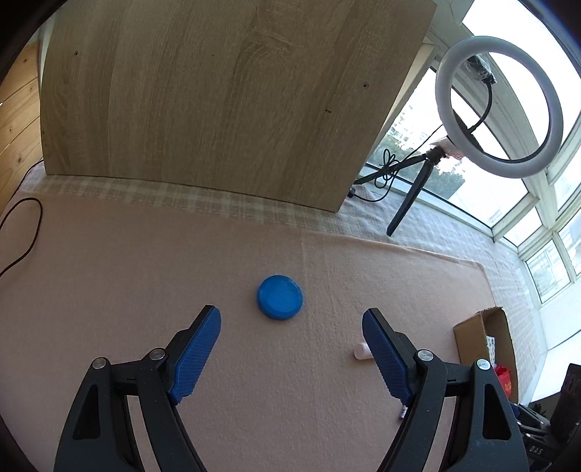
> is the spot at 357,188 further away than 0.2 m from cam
Yes
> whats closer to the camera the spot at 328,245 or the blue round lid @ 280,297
blue round lid @ 280,297
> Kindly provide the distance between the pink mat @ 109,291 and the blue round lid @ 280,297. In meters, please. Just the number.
0.190
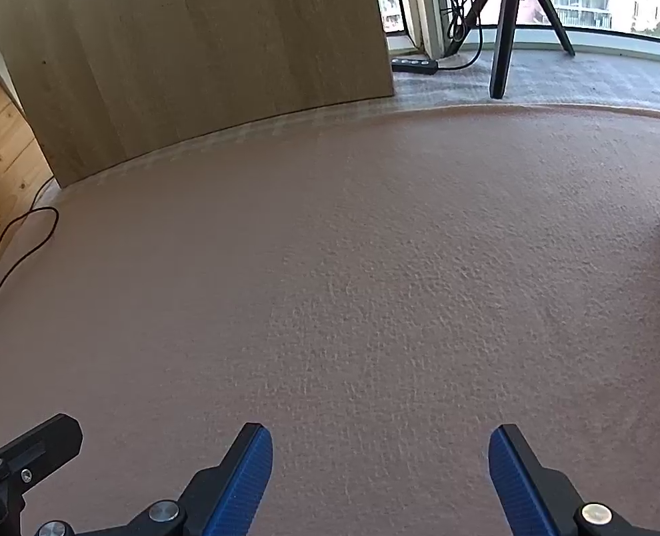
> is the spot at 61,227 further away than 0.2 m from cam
Yes
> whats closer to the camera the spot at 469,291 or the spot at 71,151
spot at 469,291
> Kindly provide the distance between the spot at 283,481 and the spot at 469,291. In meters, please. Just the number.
0.159
